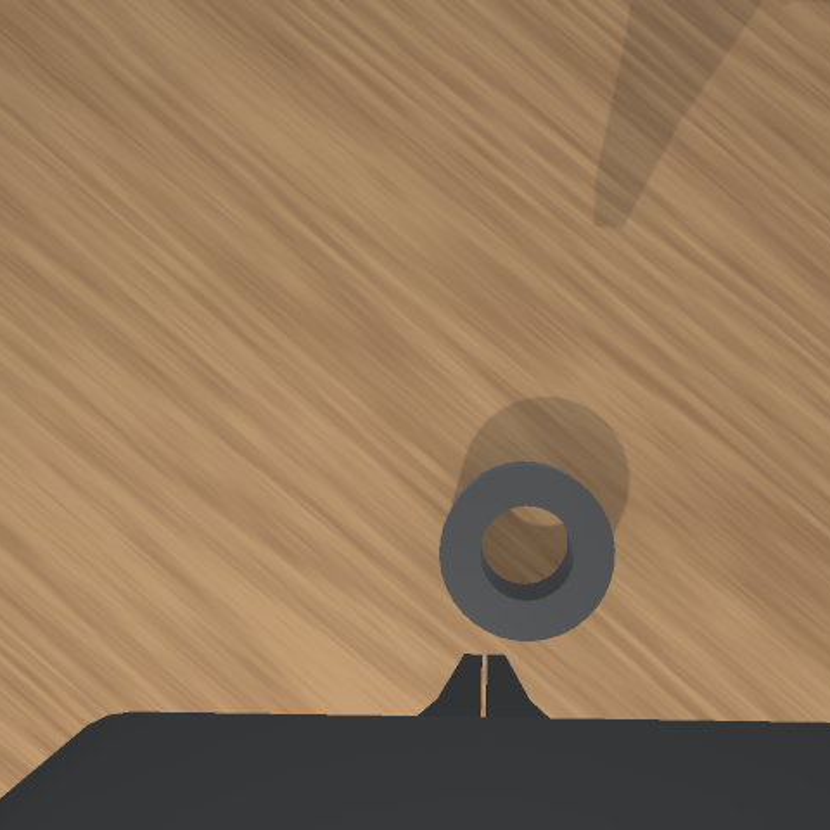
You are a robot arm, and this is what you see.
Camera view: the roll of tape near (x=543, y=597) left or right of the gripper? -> right
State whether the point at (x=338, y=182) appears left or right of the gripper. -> left
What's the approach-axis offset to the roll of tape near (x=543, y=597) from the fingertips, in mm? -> 73
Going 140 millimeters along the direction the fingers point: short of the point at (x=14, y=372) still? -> nope
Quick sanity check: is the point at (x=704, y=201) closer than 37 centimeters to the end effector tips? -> yep
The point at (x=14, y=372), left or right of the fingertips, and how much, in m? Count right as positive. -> -0.177
